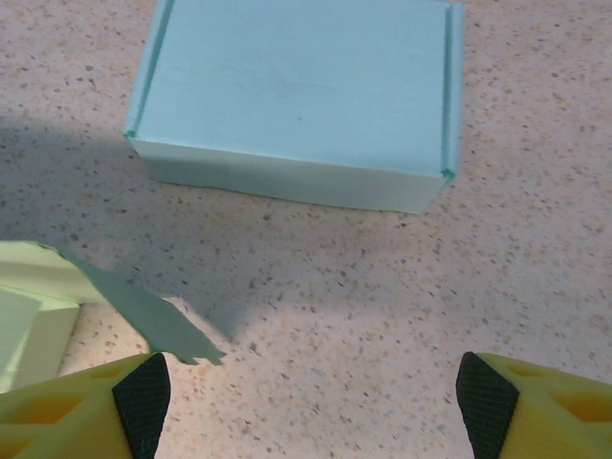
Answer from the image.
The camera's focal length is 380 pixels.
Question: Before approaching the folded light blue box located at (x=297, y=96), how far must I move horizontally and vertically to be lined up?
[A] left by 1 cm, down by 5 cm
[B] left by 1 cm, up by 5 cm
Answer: [B] left by 1 cm, up by 5 cm

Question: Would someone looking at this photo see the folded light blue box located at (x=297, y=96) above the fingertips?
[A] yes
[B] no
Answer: [A] yes

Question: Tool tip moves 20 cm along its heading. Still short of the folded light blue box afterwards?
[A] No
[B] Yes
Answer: [A] No

